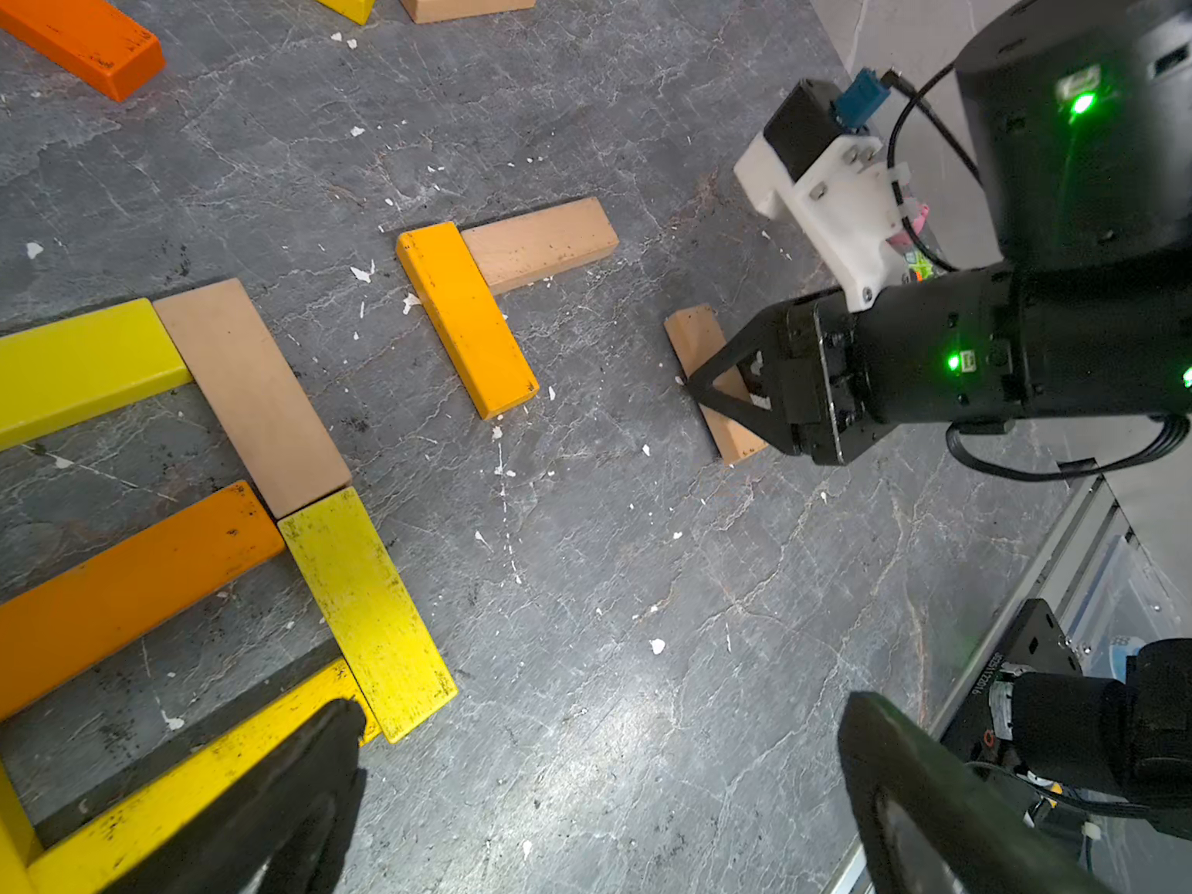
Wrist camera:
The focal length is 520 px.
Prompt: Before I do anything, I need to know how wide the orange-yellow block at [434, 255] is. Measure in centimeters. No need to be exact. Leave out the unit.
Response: 3

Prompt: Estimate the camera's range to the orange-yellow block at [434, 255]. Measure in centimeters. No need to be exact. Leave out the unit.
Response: 25

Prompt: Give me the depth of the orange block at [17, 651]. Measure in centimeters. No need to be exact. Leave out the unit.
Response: 15

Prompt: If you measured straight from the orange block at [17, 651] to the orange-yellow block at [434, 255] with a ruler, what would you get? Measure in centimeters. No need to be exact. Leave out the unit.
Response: 19

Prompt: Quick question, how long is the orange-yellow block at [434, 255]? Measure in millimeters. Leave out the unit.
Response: 90

